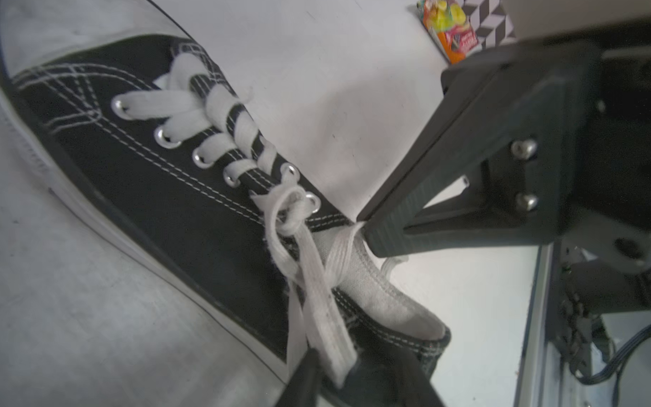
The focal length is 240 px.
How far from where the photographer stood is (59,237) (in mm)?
108

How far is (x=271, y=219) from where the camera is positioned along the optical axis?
0.339 ft

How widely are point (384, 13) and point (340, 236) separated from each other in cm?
34.3

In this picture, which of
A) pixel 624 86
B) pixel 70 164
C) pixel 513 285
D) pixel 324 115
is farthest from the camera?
pixel 513 285

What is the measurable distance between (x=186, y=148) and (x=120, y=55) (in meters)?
0.044

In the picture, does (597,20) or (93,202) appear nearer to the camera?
(597,20)

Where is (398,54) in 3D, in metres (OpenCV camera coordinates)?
(0.095, -0.177, 0.306)

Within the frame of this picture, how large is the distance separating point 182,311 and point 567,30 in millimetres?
189

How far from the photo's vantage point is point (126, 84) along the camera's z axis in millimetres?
110

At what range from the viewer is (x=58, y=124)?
0.315ft

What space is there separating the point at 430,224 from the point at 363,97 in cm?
17.8

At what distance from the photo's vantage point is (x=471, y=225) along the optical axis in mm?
95

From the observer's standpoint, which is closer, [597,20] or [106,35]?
[597,20]

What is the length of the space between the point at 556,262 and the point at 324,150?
337 millimetres

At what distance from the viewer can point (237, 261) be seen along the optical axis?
112 millimetres

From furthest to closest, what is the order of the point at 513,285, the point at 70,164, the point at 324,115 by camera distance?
the point at 513,285 > the point at 324,115 > the point at 70,164

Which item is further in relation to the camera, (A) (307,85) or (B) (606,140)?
(A) (307,85)

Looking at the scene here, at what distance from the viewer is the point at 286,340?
0.109m

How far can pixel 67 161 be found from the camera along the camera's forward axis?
9.4 centimetres

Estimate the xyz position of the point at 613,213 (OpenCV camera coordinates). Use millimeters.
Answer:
(98, 3, 74)

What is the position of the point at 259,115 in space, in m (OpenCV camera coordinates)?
(-0.046, -0.058, 0.177)

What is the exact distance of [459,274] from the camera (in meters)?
0.217

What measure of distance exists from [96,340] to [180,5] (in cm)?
19.7
